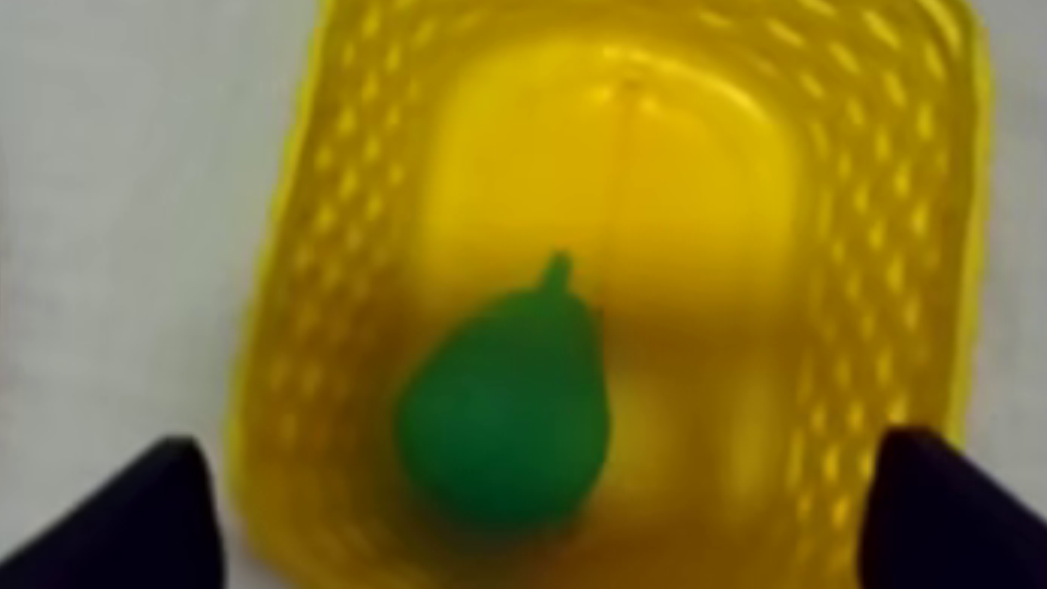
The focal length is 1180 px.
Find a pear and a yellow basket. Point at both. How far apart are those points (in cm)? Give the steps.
Pear: pixel (508, 412), depth ≈ 31.8 cm
Yellow basket: pixel (312, 246), depth ≈ 30.4 cm
Difference in the image plane ≈ 6.8 cm
Depth difference = 31.8 − 30.4 = 1.4 cm
Distance = √(difference in the image plane² + depth difference²) = √(6.8² + 1.4²) = 6.9 cm
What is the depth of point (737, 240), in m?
0.38
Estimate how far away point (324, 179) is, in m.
0.30
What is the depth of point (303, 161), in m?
0.29
